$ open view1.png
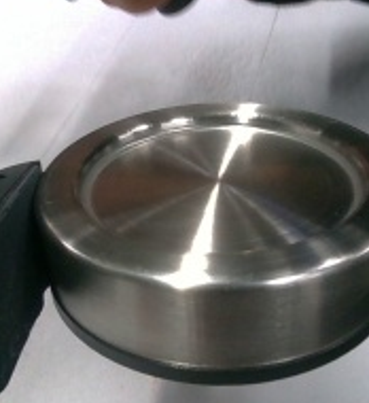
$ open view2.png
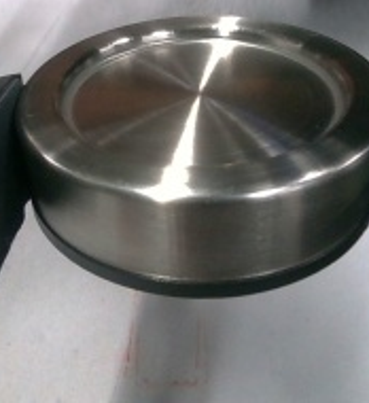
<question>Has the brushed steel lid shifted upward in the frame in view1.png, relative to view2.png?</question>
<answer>No</answer>
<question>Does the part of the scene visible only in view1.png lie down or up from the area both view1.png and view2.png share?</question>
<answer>Up</answer>
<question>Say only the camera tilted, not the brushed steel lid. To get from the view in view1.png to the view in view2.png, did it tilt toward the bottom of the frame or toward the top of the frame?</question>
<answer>Toward the bottom of the frame</answer>
